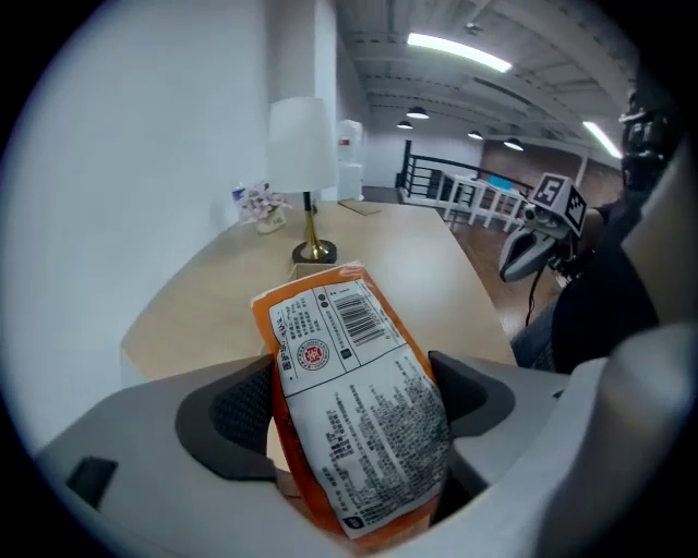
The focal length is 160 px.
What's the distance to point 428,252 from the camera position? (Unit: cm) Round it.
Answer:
52 centimeters
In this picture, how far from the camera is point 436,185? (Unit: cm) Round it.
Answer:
347 centimeters
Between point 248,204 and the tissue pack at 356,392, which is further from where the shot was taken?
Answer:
point 248,204
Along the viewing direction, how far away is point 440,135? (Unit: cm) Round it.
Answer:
362 centimeters
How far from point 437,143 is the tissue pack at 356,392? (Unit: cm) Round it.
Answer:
615 centimeters
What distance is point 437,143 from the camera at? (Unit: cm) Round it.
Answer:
377 centimeters
